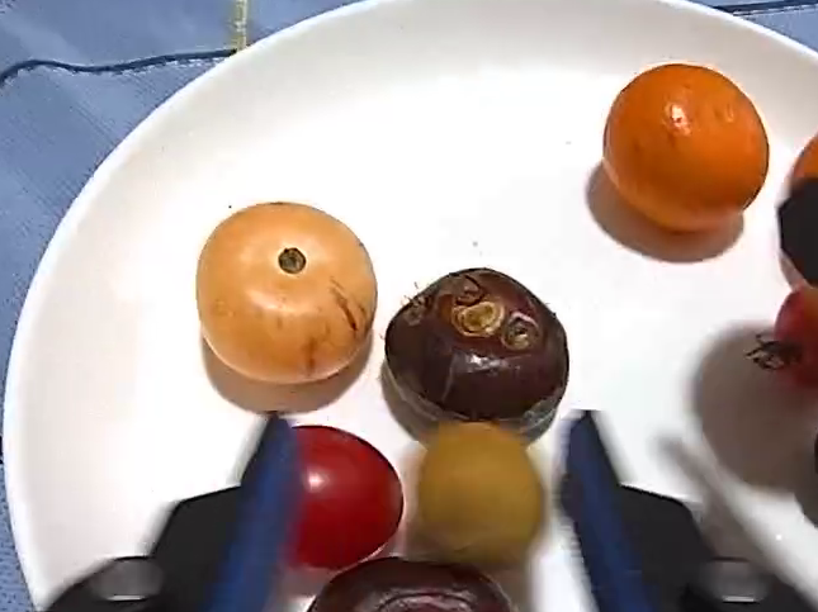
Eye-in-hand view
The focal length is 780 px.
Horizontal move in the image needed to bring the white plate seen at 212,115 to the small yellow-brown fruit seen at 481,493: right.
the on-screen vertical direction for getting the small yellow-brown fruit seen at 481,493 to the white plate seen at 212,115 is up
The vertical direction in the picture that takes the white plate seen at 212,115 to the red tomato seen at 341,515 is down.
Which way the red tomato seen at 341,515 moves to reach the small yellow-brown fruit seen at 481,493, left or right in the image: right.
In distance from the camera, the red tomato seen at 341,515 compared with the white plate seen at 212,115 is closer.
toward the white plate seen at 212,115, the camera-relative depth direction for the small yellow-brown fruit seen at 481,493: farther
